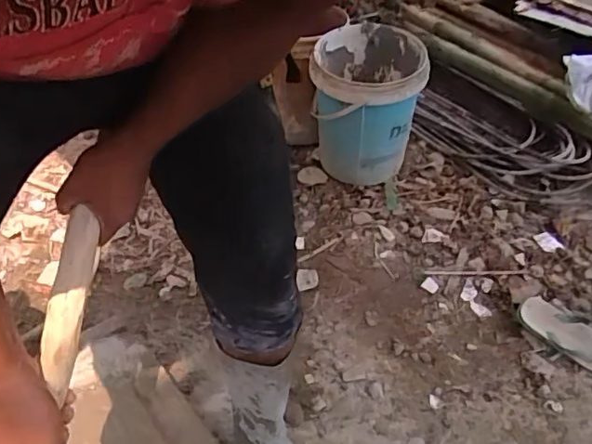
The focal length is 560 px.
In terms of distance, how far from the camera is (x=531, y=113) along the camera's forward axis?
5.742ft

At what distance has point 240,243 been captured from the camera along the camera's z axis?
684 mm

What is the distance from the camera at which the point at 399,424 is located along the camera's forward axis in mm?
1103

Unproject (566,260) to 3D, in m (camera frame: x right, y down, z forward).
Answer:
(0.674, 0.096, 1.396)

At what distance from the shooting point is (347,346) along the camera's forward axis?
4.076 feet

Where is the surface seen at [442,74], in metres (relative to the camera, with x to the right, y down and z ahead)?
(0.513, -0.515, 1.955)

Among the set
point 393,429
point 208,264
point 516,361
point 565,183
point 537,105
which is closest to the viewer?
point 208,264

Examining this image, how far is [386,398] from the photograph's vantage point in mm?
1157

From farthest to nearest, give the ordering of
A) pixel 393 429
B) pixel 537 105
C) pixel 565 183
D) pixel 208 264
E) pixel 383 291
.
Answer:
pixel 537 105 → pixel 565 183 → pixel 383 291 → pixel 393 429 → pixel 208 264

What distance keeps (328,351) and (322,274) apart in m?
0.217

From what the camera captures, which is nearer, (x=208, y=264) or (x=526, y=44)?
(x=208, y=264)

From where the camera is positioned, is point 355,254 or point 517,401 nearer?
point 517,401

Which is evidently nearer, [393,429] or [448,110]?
[393,429]

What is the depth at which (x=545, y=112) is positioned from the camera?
1748mm

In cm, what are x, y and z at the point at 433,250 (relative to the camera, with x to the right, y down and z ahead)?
(35.5, 7.3, 144.4)

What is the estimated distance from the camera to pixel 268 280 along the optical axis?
669mm

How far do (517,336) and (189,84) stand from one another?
995 millimetres

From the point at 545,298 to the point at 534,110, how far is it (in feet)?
2.373

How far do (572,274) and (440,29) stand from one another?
113.5 centimetres

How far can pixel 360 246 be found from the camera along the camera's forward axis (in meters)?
1.474

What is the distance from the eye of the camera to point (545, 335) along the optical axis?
4.040ft

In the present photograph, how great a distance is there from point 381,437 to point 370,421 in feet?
0.134

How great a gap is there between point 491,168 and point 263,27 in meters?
1.279
